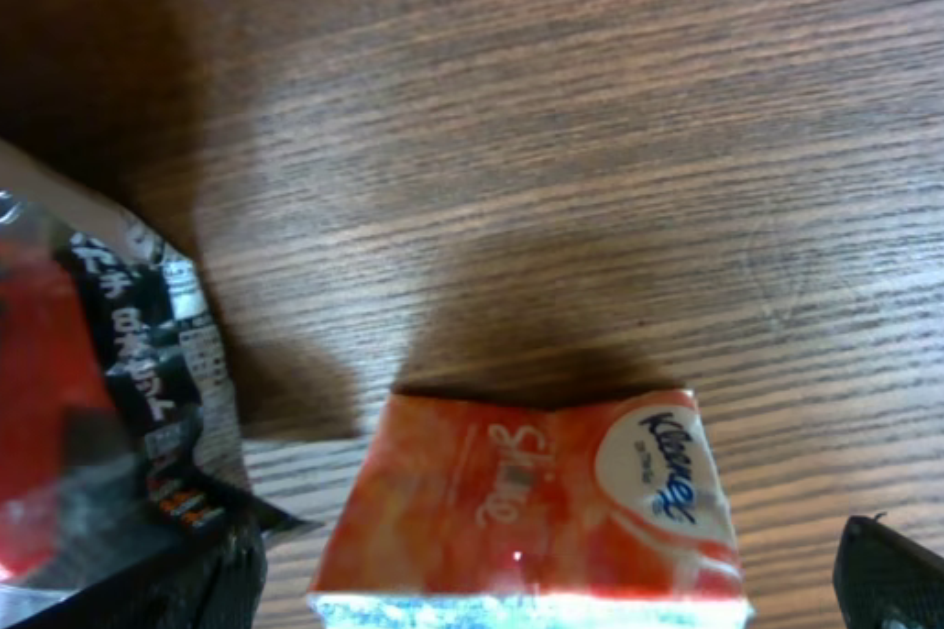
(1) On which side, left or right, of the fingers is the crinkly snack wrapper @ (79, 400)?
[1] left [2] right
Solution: 1
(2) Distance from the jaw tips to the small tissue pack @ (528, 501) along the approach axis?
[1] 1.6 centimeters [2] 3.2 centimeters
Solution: 1
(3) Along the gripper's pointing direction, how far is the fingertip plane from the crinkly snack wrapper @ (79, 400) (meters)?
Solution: 0.020 meters
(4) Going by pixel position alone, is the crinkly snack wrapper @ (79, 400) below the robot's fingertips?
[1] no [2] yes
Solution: 1
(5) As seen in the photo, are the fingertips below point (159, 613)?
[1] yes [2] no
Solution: 2
